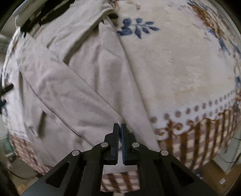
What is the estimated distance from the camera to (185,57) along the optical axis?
0.364 feet

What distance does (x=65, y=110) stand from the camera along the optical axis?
0.133 meters

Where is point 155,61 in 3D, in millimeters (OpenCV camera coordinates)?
(53, -60, 122)

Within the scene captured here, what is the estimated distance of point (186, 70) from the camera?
111mm

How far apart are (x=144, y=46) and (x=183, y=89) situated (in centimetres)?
8.9

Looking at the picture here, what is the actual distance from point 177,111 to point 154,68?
0.072 meters

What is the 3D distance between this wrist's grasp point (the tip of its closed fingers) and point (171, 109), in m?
0.079

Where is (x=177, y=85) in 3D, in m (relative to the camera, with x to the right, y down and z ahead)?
(0.085, -0.024, 0.116)

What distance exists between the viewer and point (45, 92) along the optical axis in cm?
14.2

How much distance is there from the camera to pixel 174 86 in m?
0.117

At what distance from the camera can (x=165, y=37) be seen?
115 millimetres

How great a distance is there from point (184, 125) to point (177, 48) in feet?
0.406

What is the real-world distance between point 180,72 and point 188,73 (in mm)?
15

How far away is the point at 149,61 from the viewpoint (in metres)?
0.124

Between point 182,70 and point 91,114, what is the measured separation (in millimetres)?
148

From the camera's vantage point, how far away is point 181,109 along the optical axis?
116 mm

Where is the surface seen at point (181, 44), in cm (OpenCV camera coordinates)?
(10.6, -9.8, 11.0)

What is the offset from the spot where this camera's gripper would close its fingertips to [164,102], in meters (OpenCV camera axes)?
(0.062, -0.036, -0.009)

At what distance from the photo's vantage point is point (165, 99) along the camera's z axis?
12.0cm

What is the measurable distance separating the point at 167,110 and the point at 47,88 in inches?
8.45
